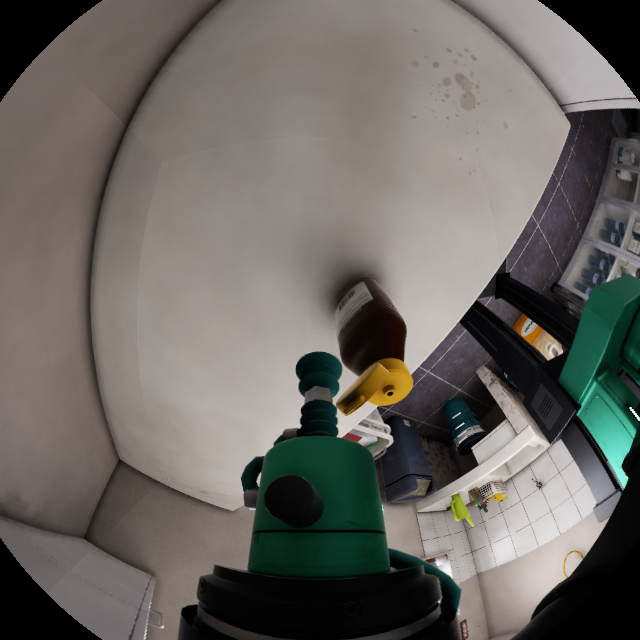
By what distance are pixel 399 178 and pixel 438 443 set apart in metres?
2.574

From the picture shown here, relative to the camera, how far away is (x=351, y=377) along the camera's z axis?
0.370 metres

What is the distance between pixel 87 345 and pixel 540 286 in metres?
2.409

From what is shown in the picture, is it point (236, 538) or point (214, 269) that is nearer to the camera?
point (214, 269)

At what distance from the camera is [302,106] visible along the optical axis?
0.190 meters

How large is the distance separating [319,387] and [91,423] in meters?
0.792

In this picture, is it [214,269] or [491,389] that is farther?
[491,389]

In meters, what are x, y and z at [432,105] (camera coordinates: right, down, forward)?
(0.141, -0.269, 0.179)

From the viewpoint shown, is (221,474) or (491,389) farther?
(491,389)

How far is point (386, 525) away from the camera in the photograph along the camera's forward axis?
3.607ft

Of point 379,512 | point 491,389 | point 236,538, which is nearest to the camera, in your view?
point 379,512

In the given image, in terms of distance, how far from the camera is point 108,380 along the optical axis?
0.398 metres

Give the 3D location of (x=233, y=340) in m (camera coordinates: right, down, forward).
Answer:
(-0.131, 0.031, 0.336)

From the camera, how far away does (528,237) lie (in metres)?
1.055

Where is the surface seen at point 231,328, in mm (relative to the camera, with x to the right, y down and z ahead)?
(-130, 13, 327)

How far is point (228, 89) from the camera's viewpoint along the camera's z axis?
0.170 meters

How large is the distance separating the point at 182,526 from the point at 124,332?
0.961 meters

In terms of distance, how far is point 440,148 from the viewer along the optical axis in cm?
20.8

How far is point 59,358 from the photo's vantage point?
24.2cm

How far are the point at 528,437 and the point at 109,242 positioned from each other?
1944 millimetres

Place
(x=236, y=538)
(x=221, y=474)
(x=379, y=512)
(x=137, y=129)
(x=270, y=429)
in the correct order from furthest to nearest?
(x=236, y=538) > (x=221, y=474) > (x=270, y=429) > (x=137, y=129) > (x=379, y=512)

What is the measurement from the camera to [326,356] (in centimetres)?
11.6

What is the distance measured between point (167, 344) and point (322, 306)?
10.83 inches
